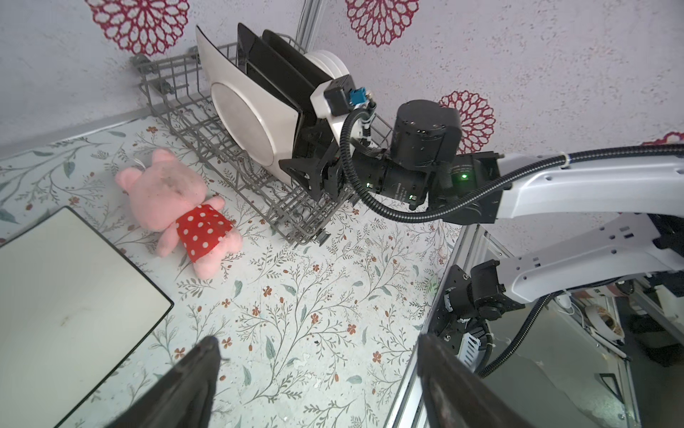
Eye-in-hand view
1. I'm trying to figure out if the surface at [499, 16] or the surface at [495, 147] is closer to the camera. Which?
The surface at [499, 16] is nearer.
2. What distance is the surface at [320, 272] from the camera at?
It's about 479mm away.
3. Find the depth of the surface at [247, 310].
It's 399mm away.
4. From where this photo was taken, how far away is the surface at [495, 45]?
534mm or so.
